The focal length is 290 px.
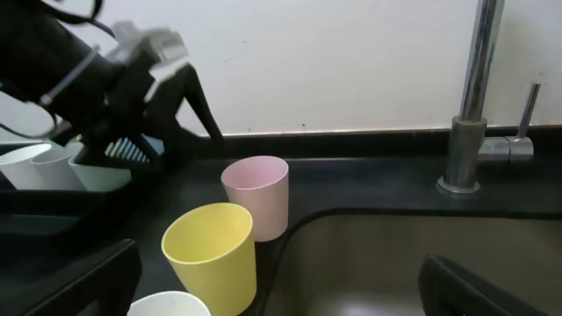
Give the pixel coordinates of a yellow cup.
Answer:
(211,254)

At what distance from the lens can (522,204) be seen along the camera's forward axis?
33.9 cm

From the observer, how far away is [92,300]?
0.073 m

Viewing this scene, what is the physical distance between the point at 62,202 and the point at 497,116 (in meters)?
0.677

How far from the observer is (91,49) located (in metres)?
0.227

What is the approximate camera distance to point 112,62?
9.25 inches

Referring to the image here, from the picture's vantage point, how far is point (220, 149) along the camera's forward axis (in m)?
0.541

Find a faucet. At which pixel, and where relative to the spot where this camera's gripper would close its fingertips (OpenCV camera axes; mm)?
(471,104), offset (227, -101, 241)

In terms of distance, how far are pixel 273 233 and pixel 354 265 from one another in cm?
9.5

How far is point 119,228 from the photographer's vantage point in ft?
1.292

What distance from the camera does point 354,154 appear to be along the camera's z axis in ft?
1.604

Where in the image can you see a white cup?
(171, 305)

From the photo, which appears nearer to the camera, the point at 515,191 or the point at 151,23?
the point at 515,191

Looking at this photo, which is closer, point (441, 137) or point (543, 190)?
point (543, 190)

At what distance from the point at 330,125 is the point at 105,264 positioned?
1.487ft

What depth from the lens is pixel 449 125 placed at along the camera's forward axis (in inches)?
18.29

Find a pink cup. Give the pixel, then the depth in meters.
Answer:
(259, 197), 0.303 meters

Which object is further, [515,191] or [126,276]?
[515,191]

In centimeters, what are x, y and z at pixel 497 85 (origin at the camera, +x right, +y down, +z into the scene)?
(32.8, -11.3, 42.9)

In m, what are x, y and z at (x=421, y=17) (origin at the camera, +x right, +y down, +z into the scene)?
(0.203, -0.205, 0.408)

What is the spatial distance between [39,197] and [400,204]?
0.524 metres
